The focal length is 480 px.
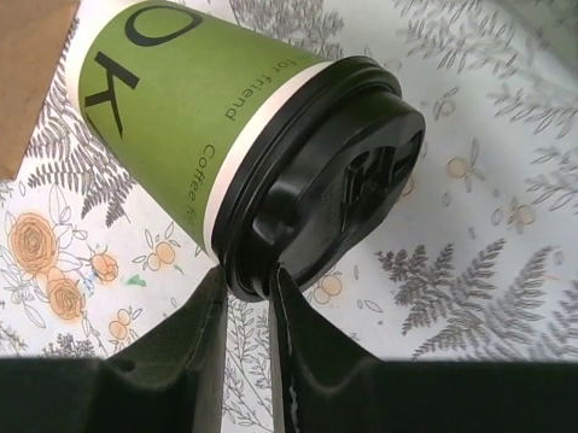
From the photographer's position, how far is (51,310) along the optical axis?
29.3 centimetres

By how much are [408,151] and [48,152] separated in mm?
223

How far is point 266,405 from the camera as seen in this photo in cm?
25.5

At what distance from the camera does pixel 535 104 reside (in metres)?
0.201

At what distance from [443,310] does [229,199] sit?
5.35 inches

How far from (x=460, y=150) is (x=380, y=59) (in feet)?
0.176

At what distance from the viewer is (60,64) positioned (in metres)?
0.269

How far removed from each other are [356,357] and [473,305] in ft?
0.509

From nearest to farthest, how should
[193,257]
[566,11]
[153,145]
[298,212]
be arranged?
1. [298,212]
2. [153,145]
3. [566,11]
4. [193,257]

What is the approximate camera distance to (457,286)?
219 mm

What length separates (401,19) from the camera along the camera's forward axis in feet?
0.695

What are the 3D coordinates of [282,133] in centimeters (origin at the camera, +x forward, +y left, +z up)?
(12.4, 0.2, 2.2)

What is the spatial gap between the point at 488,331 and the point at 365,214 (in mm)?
97

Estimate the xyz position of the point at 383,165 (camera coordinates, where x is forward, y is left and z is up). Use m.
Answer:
(0.152, -0.029, 0.016)

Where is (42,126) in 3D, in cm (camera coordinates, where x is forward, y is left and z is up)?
(27.8, 15.0, 5.5)

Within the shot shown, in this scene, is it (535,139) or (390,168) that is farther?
(535,139)

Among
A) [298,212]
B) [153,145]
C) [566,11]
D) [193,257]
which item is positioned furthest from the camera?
[193,257]

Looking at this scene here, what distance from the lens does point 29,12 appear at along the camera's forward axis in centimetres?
23.6

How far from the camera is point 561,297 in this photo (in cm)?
20.7

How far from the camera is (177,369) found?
72 millimetres

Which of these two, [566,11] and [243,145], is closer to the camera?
[243,145]

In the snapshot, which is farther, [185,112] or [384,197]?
[384,197]

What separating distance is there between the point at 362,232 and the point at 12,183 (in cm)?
23.7
